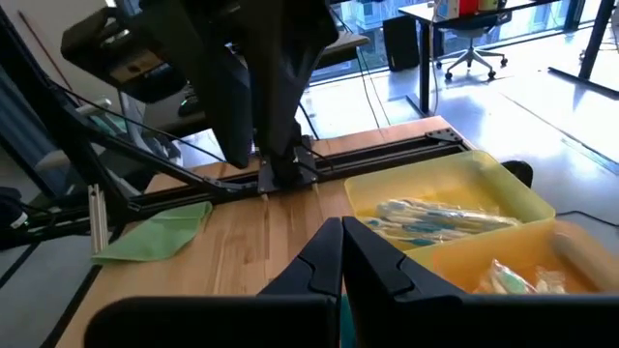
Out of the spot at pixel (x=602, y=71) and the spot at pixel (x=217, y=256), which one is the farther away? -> the spot at pixel (x=602, y=71)
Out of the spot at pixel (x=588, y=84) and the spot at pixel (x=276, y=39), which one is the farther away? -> the spot at pixel (x=588, y=84)
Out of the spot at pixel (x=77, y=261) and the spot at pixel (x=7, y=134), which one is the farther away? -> the spot at pixel (x=7, y=134)
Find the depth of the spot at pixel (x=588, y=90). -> 2.54 metres
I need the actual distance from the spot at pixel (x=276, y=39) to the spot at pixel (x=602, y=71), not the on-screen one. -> 3.68 metres
